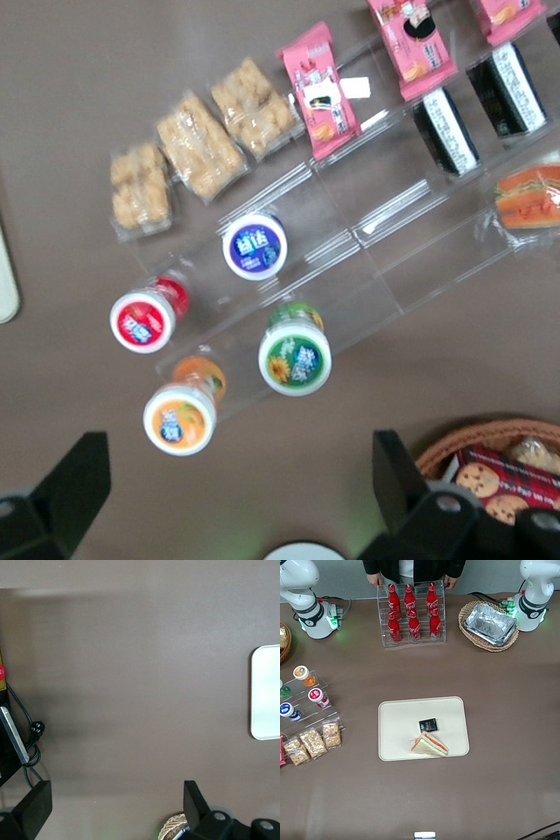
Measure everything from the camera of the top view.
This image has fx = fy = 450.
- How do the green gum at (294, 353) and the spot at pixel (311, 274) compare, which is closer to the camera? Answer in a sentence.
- Pretty sure it's the green gum at (294, 353).
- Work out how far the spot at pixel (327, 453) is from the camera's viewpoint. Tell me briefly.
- Approximately 0.611 metres.
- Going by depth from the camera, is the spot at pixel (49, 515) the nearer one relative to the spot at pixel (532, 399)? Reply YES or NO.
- YES.
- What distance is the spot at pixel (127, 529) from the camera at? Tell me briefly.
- Roughly 0.649 metres.
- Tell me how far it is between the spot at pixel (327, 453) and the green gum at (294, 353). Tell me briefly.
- About 0.331 metres apart.
